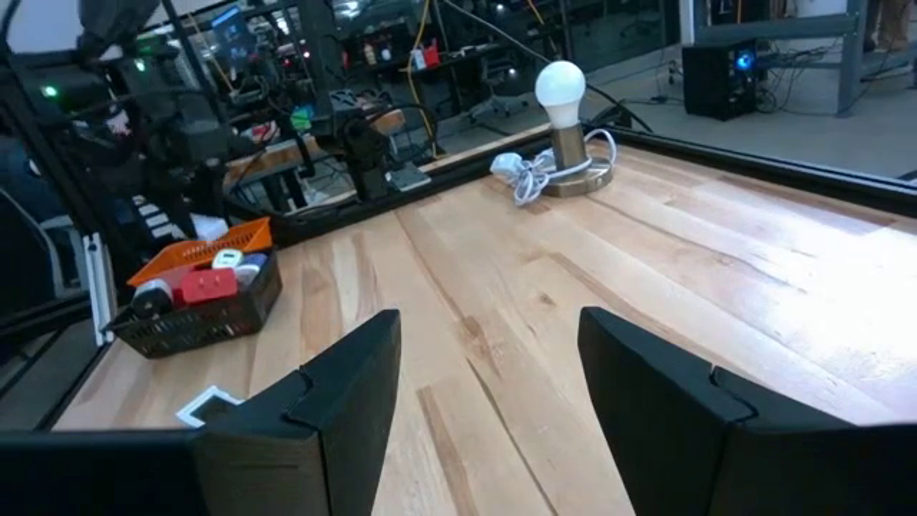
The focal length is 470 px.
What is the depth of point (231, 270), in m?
0.460
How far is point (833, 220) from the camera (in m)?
0.387
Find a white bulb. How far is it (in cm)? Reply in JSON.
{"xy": [562, 79], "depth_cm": 57.3}
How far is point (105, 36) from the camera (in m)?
0.465
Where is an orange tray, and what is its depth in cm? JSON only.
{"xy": [247, 237], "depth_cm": 62.4}
